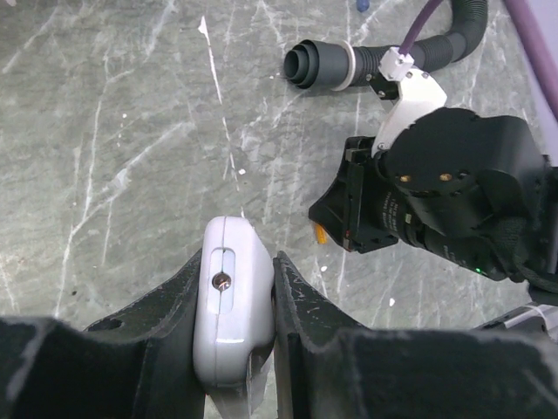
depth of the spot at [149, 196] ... 0.352 meters
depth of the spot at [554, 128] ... 0.693 meters
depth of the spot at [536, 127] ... 0.682 meters
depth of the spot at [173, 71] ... 0.382 meters
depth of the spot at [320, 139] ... 0.455 meters
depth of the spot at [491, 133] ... 0.194 meters
